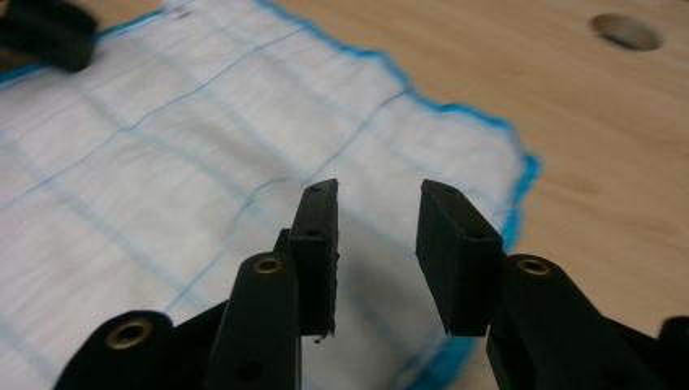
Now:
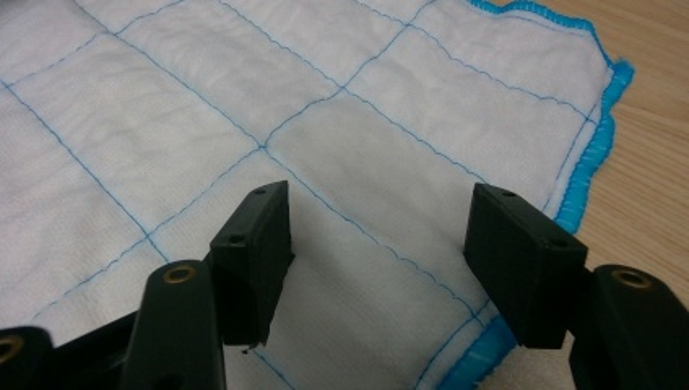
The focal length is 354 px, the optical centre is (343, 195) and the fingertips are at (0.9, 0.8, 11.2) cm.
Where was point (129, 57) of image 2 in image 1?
[142, 149]
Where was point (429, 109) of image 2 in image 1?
[379, 200]
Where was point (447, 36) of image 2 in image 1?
[396, 135]
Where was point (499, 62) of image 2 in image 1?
[435, 159]
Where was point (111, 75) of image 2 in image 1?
[129, 166]
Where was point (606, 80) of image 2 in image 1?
[516, 173]
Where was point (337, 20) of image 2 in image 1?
[308, 119]
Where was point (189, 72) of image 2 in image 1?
[189, 156]
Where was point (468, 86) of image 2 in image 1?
[410, 181]
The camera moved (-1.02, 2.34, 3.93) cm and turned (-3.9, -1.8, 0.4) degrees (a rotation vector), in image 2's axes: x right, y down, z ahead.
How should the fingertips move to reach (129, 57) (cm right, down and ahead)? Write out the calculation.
In image 1: (142, 149)
Lens distortion: small
Without the rotation = (142, 149) rotated by (3.9, 1.8, -0.4) degrees = (154, 127)
Parallax in y = 127 - 57 = 70 px
Pixels from centre = 127 - 195 = -68 px
Depth = (focal length * move down - pixels from centre * move ahead) / parallax = (354 * 2.34 - (-68) * 3.93) / 70 = (828.36 - (-267.24)) / 70 = 1095.6 / 70 = 15.7 cm
Right of the camera = (x - centre x) * depth / focal length = (129 - 343) * 15.7 / 354 = -9.5 cm
Down from the camera = (y - centre y) * depth / focal length = (57 - 195) * 15.7 / 354 = -6.1 cm
Offset = (right, down, depth) - fingertips = (-9.5, -6.1, 15.7) - (0.9, 0.8, 11.2) = (-10.4, -6.9, 4.5) cm
Between the fingers? no
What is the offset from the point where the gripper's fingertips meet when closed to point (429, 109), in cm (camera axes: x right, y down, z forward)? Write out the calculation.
In image 1: (379, 200)
Lens distortion: small
Without the rotation = (379, 200) rotated by (3.9, 1.8, -0.4) degrees = (390, 176)
Parallax in y = 176 - 109 = 67 px
Pixels from centre = 176 - 195 = -19 px
Depth = (focal length * move down - pixels from centre * move ahead) / parallax = (354 * 2.34 - (-19) * 3.93) / 67 = (828.36 - (-74.67)) / 67 = 903.03 / 67 = 13.5 cm
Right of the camera = (x - centre x) * depth / focal length = (429 - 343) * 13.5 / 354 = 3.3 cm
Down from the camera = (y - centre y) * depth / focal length = (109 - 195) * 13.5 / 354 = -3.3 cm
Offset = (right, down, depth) - fingertips = (3.3, -3.3, 13.5) - (0.9, 0.8, 11.2) = (2.4, -4.1, 2.3) cm
Between the fingers? no
